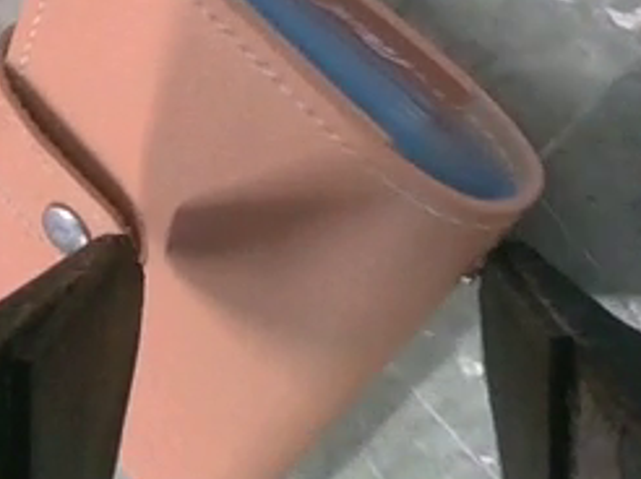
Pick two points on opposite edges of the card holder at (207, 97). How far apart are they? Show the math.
Physical span ≈ 6.9 cm
Edge pixels: (18, 24), (388, 360)
Span in the image = √((388 - 18)² + (360 - 24)²) = 500 px
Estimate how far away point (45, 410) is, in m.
0.101
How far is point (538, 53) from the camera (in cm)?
13.5
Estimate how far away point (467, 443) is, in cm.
17.3
